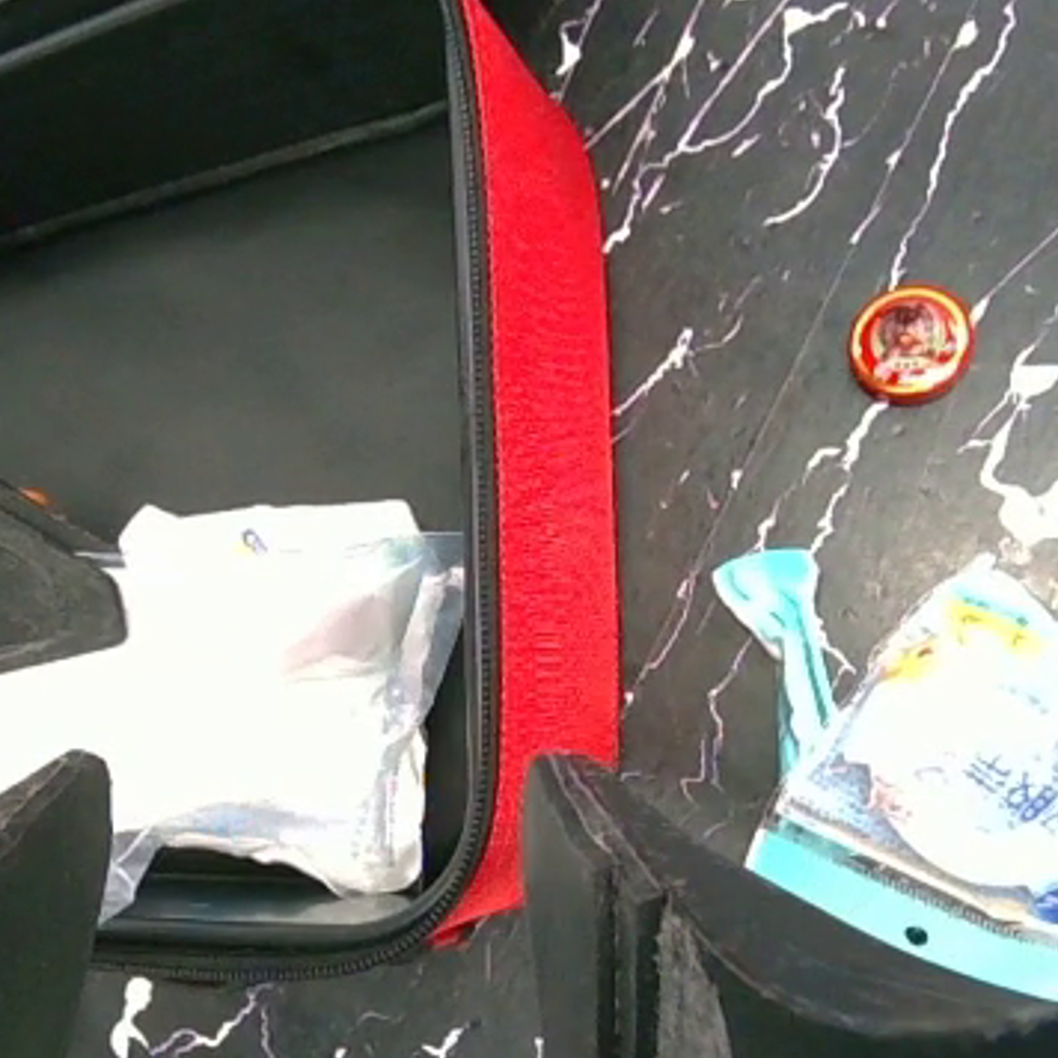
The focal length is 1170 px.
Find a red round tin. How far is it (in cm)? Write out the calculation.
Position in the image: (907, 343)
Opposite edges: (910, 286), (910, 402)
Size in pixels = 402 − 286 = 116 px
Real size ≈ 2.6 cm
Distance from the camera = focal length × real size ÷ size in pixels = 1170 × 2.6 ÷ 116 = 26.2 cm
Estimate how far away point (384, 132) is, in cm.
32.4
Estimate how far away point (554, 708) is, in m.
0.242
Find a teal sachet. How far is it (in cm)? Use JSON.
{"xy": [970, 780], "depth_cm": 24.0}
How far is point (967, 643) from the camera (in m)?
0.243
